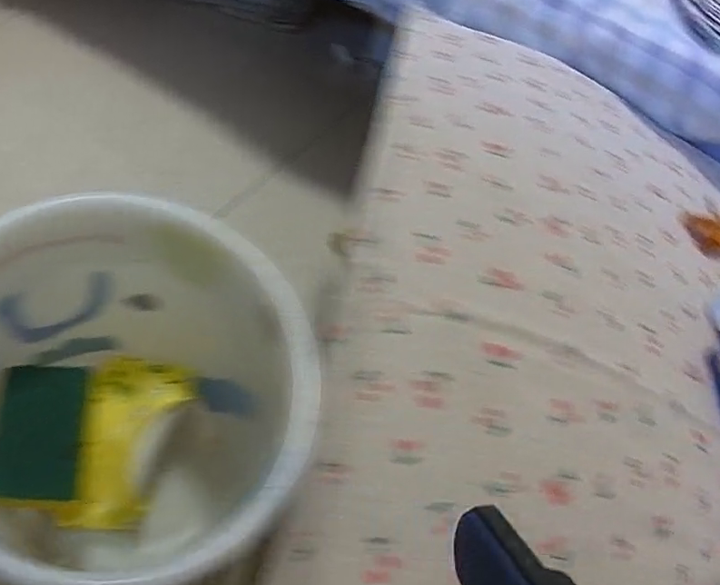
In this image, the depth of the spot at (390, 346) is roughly 251 mm.
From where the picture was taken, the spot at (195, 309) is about 299 mm away.
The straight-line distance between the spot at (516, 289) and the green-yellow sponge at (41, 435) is 271 mm.
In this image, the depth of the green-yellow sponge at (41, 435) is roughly 267 mm.
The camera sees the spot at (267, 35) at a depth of 899 mm.
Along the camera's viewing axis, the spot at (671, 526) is 242 mm out.
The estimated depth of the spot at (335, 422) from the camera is 227 mm.
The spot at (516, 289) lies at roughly 287 mm from the camera.
